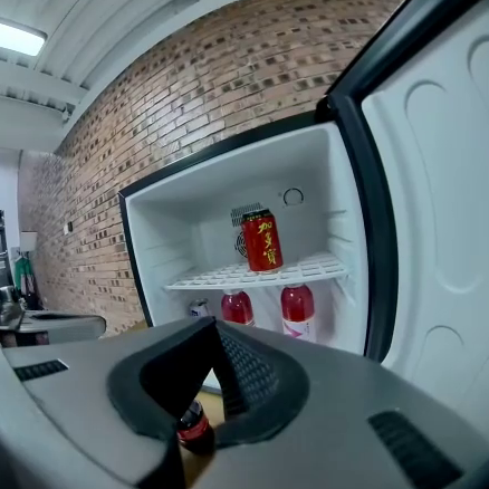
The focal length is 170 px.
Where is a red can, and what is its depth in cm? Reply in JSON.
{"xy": [264, 255], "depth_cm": 28.9}
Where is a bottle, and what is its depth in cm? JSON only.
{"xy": [296, 298], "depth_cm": 28.9}
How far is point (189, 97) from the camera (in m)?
0.66
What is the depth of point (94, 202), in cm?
102.1
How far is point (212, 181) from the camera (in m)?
0.31
